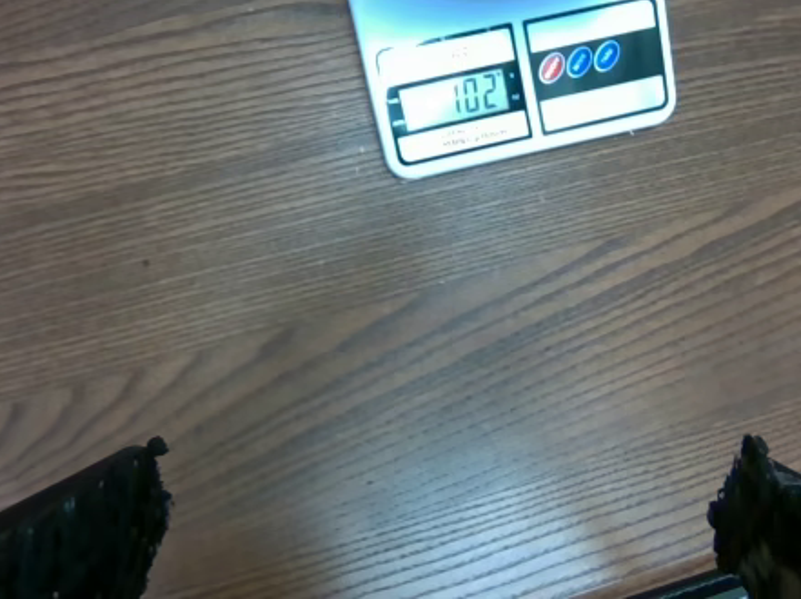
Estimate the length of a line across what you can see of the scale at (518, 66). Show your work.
True span ≈ 15.3 cm
Edges: (363, 65), (663, 1)
Span in pixels = √((663 - 363)² + (65 - 1)²) = 307 px
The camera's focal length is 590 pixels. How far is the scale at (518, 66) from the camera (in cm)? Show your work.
Depth = focal length · true span / span in pixels = 590 · 15.3 / 307 = 29.4 cm
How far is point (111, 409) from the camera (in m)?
0.305
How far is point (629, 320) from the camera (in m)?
0.328
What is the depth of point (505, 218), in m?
0.316
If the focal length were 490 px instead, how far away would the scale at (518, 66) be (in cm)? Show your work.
Depth = focal length · true span / span in pixels = 490 · 15.3 / 307 = 24.4 cm
